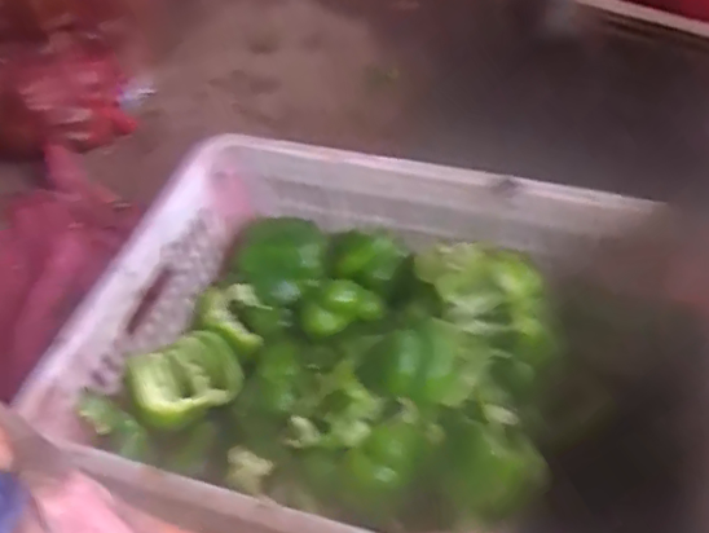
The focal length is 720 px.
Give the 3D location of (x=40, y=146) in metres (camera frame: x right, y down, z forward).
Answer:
(-0.509, -0.194, 1.171)

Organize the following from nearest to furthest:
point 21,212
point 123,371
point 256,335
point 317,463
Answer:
point 317,463 → point 123,371 → point 256,335 → point 21,212

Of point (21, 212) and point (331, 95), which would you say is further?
point (331, 95)

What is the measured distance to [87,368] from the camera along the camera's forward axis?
60.1cm

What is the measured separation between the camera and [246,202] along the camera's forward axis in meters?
0.750

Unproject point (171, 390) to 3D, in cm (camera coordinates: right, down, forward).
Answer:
(-17.4, 11.7, 68.5)

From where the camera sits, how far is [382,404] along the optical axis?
0.613 metres

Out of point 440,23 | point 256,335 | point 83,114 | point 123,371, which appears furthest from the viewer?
point 440,23

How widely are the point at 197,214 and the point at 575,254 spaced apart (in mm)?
366

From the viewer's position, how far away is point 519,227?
0.662 m

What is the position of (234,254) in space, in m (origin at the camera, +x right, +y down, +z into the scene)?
(-0.125, -0.013, 0.752)

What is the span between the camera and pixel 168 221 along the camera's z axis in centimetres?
67.9

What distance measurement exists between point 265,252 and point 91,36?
560mm

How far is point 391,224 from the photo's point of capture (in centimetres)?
73.7

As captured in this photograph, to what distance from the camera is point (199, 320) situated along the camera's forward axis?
707mm

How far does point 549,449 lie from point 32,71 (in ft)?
3.090

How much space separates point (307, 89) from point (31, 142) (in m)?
0.453

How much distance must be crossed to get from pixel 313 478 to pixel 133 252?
24.8 cm

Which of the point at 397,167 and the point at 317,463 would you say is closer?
the point at 317,463

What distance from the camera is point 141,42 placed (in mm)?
1155

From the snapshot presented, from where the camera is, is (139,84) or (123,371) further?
(139,84)

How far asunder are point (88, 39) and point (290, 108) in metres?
0.329

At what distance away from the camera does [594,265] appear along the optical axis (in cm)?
65.3
